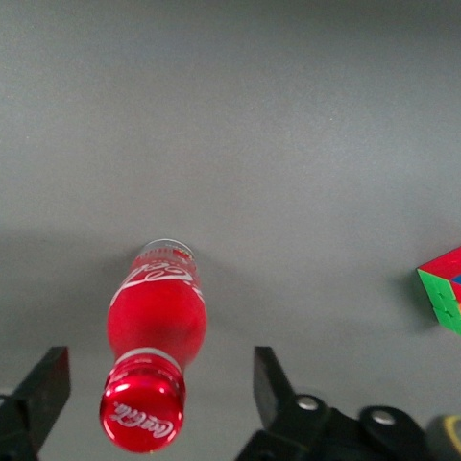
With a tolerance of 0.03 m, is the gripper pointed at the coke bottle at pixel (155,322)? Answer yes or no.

yes

